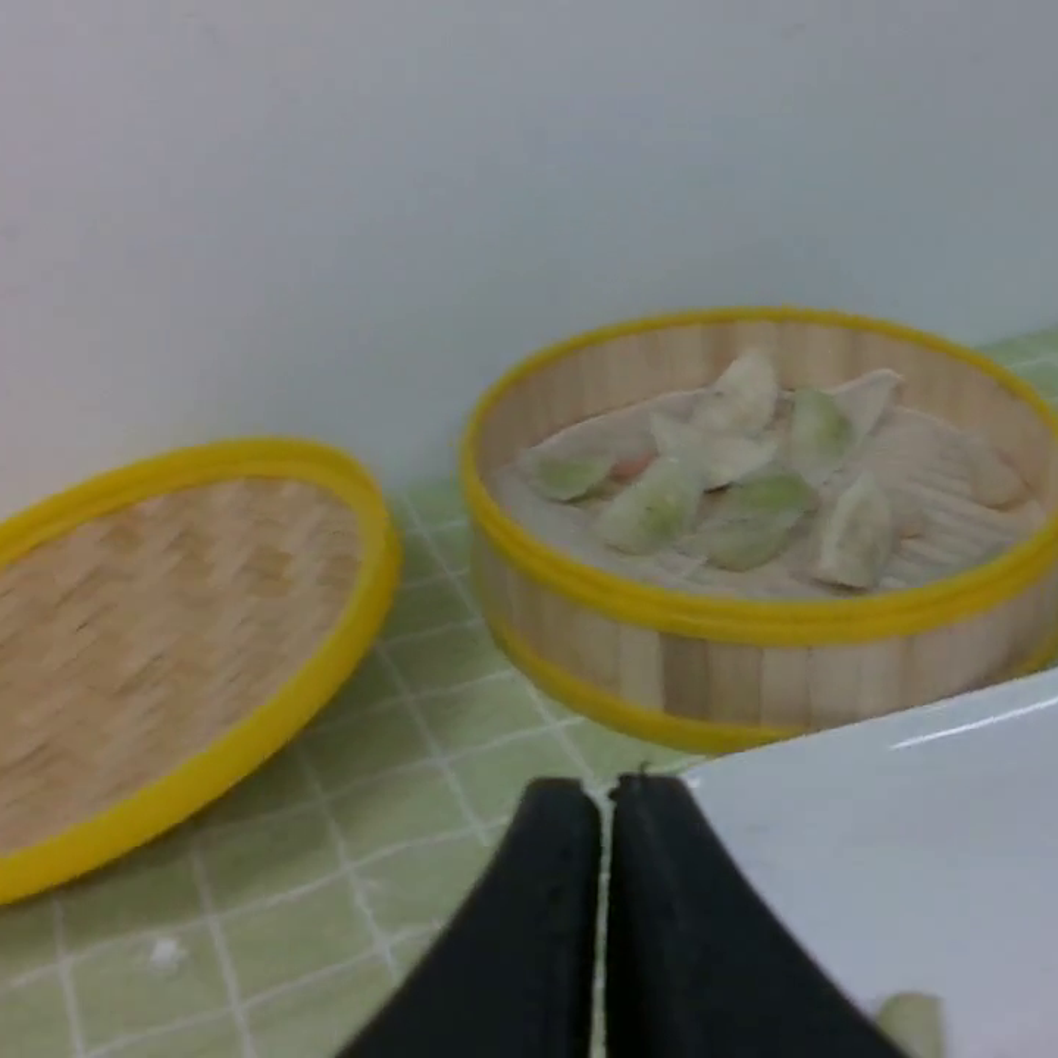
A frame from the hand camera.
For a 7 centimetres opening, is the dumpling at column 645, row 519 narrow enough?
Yep
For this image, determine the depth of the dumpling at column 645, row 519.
~56.3 centimetres
